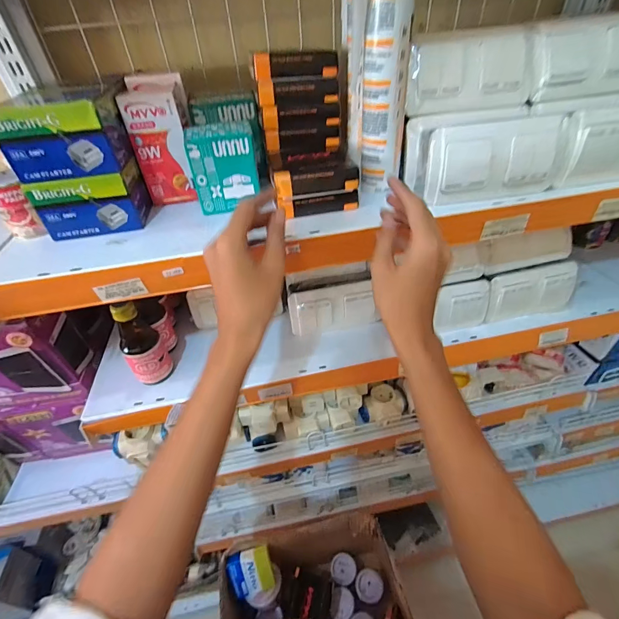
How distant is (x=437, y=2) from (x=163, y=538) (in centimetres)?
79.1

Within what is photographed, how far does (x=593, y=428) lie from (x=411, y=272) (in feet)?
3.086

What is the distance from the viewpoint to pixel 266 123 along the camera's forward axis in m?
0.408

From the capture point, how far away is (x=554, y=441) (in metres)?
0.859

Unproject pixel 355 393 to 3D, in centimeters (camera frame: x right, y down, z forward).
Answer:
(8.8, 15.9, 64.5)

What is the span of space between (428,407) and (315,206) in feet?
0.800

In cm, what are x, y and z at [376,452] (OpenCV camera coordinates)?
(15.3, 32.7, 77.9)

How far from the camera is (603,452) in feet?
3.389

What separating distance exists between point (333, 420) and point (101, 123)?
1.887 ft

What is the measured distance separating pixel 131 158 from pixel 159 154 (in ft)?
0.107

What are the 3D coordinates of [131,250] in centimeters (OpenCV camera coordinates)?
(-19.9, -6.6, 38.1)

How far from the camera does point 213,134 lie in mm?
361

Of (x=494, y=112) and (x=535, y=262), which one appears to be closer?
(x=494, y=112)

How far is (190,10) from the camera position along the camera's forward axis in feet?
1.641

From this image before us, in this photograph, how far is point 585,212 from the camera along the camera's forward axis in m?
0.412

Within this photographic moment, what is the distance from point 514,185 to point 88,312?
659mm

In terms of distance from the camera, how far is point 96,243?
1.280ft

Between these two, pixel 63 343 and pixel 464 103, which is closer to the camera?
pixel 464 103

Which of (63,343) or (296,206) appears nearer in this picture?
(296,206)

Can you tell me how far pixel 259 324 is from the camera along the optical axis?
0.271 m

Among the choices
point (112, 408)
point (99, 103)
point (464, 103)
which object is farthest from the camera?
point (112, 408)

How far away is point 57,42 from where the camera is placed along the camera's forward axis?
492 mm

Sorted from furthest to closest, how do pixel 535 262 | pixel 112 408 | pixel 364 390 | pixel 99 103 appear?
pixel 364 390, pixel 535 262, pixel 112 408, pixel 99 103
